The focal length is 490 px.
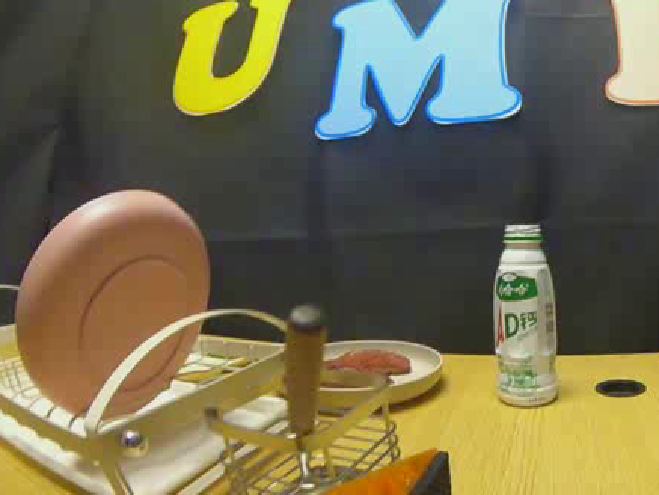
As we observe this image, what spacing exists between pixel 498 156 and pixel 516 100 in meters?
0.100

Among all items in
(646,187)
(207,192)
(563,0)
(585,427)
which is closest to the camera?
(585,427)

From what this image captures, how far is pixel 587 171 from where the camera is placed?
59.3 centimetres

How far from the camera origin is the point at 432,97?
0.706 meters

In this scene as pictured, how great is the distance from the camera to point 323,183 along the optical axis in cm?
78.4

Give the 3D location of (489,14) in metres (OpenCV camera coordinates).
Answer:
(0.208, -0.422, 0.673)

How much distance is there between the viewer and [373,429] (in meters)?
0.395

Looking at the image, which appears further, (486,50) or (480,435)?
(486,50)

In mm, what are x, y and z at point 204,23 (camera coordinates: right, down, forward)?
(-336, -523, 956)

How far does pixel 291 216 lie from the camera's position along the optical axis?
0.808m

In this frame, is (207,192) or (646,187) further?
(207,192)

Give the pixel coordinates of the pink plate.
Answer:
(112,301)

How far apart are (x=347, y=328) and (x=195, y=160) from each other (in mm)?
464

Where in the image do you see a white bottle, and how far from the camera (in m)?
[525, 316], 0.406 m

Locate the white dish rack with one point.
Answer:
[42,414]

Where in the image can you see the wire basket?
[318,448]

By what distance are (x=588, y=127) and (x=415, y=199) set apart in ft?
0.902

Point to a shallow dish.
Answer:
[395, 368]

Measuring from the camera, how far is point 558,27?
2.038ft

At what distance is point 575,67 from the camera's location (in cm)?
60.6

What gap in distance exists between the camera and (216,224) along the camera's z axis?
0.882m

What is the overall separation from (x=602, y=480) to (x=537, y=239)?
0.254 m
